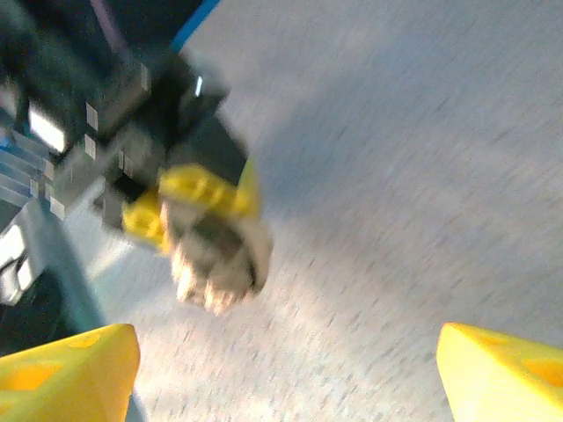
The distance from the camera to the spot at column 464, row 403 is 8.1 cm.
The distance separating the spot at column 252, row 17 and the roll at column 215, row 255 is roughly 44.6 cm.
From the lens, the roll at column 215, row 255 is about 16.8 cm away.
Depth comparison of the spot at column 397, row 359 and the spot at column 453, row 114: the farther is the spot at column 453, row 114.
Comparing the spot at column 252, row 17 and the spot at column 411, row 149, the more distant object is the spot at column 252, row 17.
